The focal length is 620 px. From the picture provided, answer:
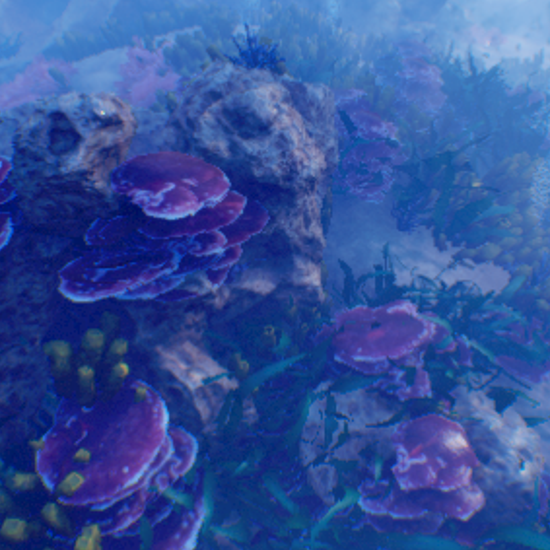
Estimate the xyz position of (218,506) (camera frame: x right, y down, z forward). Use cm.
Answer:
(-45, 190, 565)

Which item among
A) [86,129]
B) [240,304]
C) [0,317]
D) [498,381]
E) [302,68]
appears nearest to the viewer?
[86,129]

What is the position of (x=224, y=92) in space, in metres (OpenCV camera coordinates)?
(-0.48, -1.79, 5.87)

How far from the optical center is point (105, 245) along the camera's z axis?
512 cm

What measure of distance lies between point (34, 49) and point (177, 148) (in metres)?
10.1

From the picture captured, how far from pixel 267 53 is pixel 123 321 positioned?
325cm

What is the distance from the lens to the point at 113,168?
16.4 feet

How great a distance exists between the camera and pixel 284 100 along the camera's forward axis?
603cm

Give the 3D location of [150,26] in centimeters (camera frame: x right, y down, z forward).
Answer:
(-262, -533, 1279)

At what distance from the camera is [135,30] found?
13.9 metres

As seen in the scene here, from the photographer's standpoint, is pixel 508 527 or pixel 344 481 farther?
pixel 344 481

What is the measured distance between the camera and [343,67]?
10.4 m

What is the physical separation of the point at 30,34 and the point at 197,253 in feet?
41.9

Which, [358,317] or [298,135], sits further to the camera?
[358,317]

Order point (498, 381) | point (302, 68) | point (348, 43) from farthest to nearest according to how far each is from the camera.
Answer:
point (348, 43) > point (302, 68) > point (498, 381)

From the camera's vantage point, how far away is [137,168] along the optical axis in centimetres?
495

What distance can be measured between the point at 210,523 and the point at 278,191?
2.91 meters

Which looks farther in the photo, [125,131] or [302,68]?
[302,68]

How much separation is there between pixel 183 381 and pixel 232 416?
1.66ft

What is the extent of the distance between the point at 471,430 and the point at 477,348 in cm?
107

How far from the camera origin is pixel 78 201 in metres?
4.78

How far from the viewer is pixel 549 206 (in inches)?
352

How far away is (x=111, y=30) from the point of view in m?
12.9
